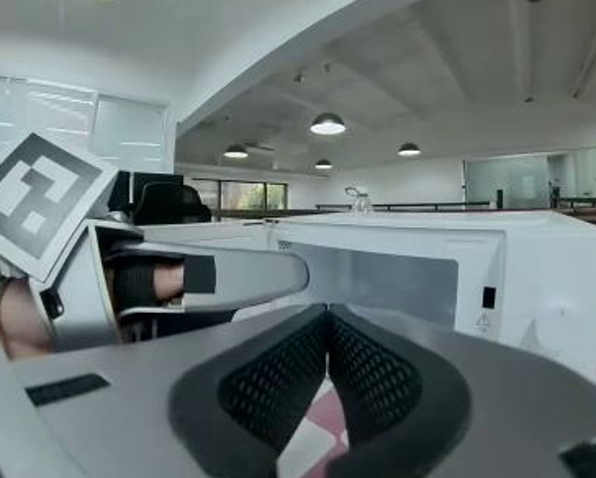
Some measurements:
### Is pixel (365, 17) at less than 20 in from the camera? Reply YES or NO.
NO

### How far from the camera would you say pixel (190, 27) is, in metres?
Maybe 2.549 m.

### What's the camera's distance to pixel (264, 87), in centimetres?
About 343.5 cm.

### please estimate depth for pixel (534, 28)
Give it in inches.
About 55.4 in from the camera.

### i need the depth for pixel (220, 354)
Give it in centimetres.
Around 7.5 cm.

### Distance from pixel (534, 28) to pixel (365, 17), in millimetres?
About 2668 mm.

